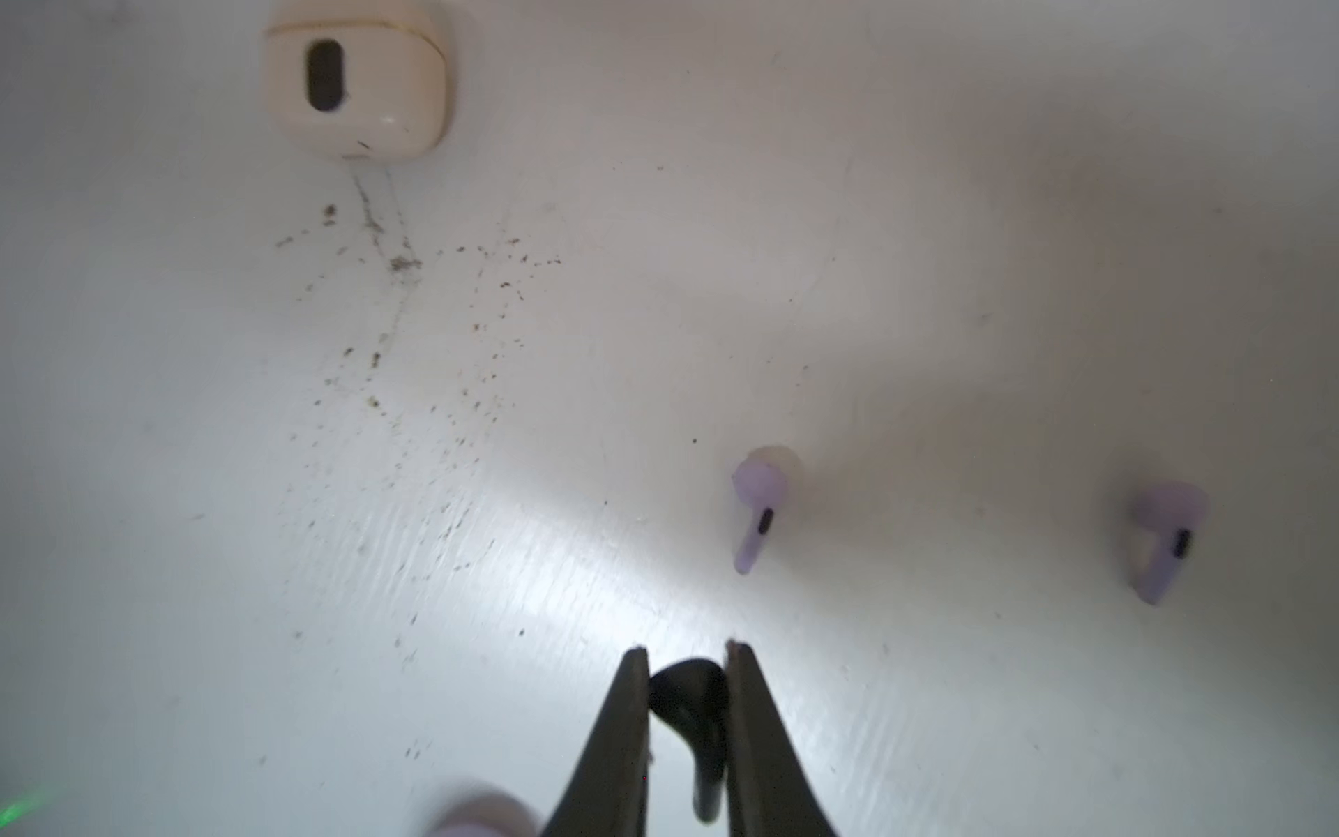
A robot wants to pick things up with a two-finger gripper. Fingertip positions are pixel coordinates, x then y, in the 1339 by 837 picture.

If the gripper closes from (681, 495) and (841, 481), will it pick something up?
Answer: Yes

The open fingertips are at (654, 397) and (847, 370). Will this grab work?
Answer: No

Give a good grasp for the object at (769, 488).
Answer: [[692, 505], [833, 488]]

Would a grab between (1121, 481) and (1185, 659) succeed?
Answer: No

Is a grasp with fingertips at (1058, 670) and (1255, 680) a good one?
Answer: No

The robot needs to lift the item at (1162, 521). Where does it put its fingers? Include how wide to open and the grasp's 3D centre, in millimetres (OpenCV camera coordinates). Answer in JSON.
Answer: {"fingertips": [[1104, 531], [1239, 545]], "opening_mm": 35, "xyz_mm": [137, 35, 133]}

